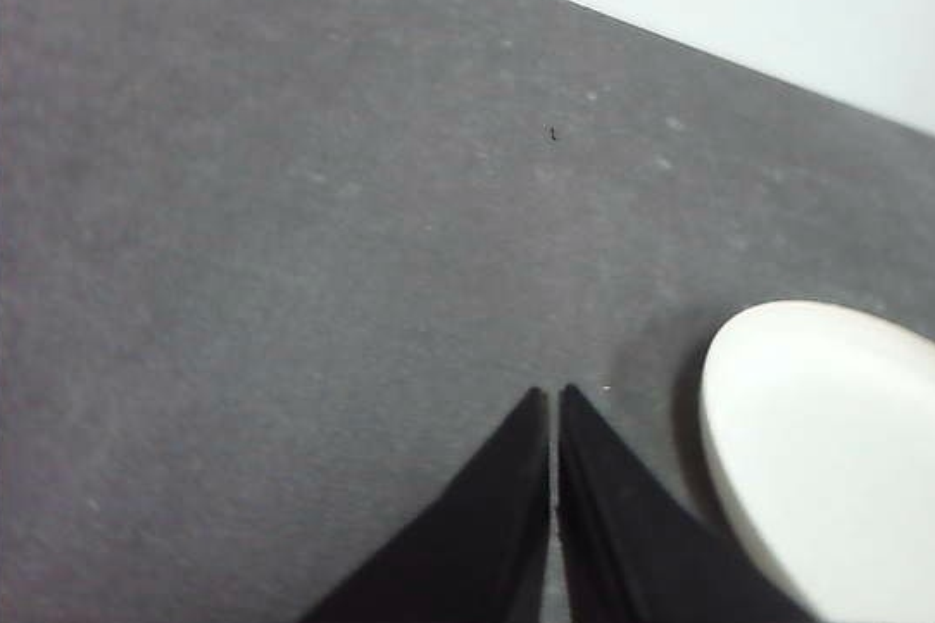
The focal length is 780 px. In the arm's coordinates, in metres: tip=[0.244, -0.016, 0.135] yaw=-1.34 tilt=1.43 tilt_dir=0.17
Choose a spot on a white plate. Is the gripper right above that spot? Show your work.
White plate: at (887, 482)
Spot straight below the gripper: below the image
Error right in the image: about 0.182 m
Error up in the image: about 0.133 m
Image right, in the arm's axes = (cos(yaw), sin(yaw)) = (cos(-1.34), sin(-1.34)) = (0.229, -0.973)
Image up, in the arm's axes = (-sin(yaw), cos(yaw)) = (0.973, 0.229)
Move = error right * image right + error up * image up = 0.182 * (0.229, -0.973) + 0.133 * (0.973, 0.229) = (0.171, -0.147) m
Target = tip + move = (0.244, -0.016) + (0.171, -0.147) = (0.415, -0.163) m
Length of the move = sqrt(0.171^2 + (-0.147)^2) = 0.225 m
Lined up (within 0.02 m)? 0.225 >= 0.02, so no
